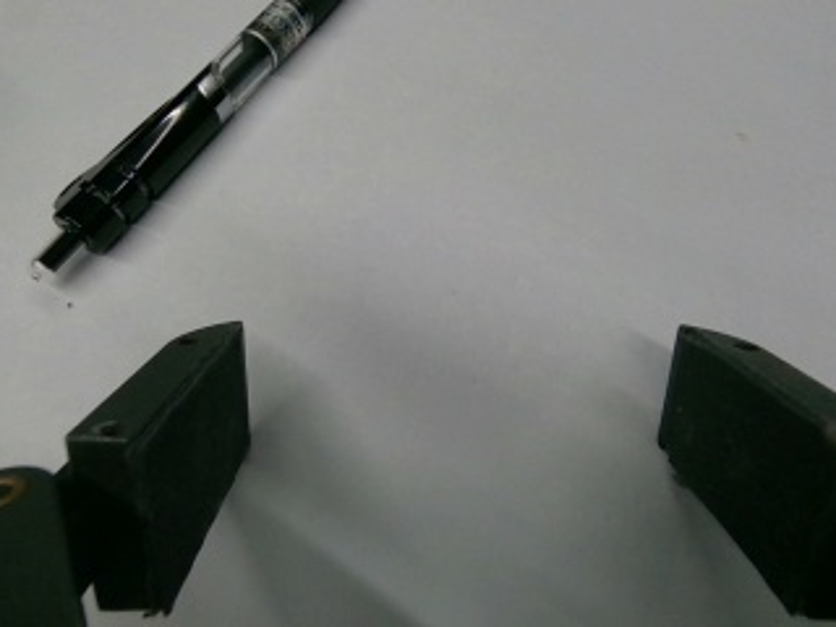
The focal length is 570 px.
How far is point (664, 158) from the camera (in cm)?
13.6
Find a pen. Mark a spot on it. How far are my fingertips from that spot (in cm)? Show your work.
Where the fingertips would meet: at (443, 346), depth ≈ 11.2 cm
Pen: at (113, 192), depth ≈ 12.0 cm
Forward = object depth - fingertip depth = 12.0 - 11.2 = 0.8 cm
Right of the fingertips ≈ -6.9 cm
Down from the fingertips ≈ -3.2 cm
Total distance = √(forward² + right² + down²) = √(0.8² + (-6.9)² + (-3.2)²) = 7.6 cm
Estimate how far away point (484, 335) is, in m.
0.113
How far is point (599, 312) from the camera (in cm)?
11.6
